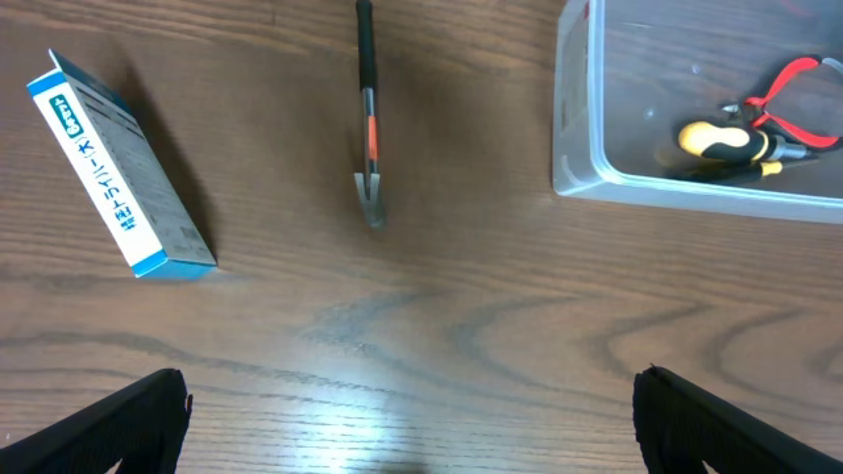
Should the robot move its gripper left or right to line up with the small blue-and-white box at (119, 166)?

Left.

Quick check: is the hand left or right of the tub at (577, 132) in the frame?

Left.

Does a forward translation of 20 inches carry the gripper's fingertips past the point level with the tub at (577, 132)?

Yes.

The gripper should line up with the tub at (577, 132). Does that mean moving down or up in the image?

Up.

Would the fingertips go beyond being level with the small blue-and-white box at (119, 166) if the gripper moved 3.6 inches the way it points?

No.

